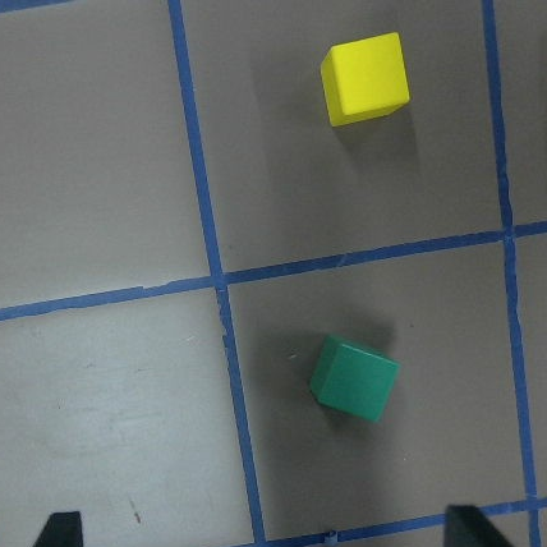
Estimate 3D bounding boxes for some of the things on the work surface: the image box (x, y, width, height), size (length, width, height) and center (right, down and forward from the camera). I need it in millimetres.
- yellow cube: [321, 32, 89, 95]; [54, 54, 50]; [64, -140, 464] mm

